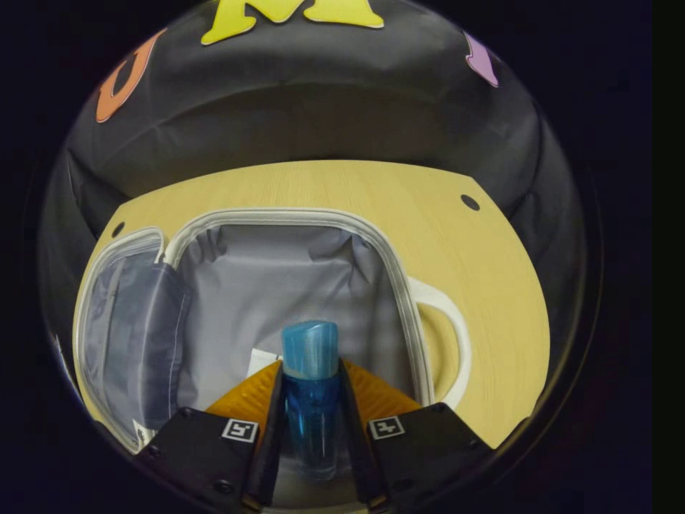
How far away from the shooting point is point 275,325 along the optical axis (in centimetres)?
23.2

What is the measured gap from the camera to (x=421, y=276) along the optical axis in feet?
1.00

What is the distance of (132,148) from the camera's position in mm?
286

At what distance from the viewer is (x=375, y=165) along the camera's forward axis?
51.1cm

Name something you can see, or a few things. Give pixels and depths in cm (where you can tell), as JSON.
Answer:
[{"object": "blue skin care bottle", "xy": [310, 385], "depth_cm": 11.0}, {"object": "white handle", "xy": [464, 335]}]

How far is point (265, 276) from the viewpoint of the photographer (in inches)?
10.39

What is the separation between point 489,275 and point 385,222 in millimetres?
195

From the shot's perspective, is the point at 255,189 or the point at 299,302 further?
the point at 255,189

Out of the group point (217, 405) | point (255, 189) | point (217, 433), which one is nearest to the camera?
point (217, 433)

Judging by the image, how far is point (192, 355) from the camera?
0.19 meters

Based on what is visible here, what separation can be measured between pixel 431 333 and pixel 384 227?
0.19 m

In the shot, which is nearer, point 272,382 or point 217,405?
point 217,405

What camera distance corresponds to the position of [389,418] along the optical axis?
6.9 centimetres

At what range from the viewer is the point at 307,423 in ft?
0.33

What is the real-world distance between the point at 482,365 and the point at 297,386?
243 millimetres

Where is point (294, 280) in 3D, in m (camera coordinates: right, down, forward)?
(-0.055, 0.030, 0.264)

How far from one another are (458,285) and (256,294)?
26.8 centimetres

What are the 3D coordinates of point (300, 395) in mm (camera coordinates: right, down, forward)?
(-21, 87, 108)
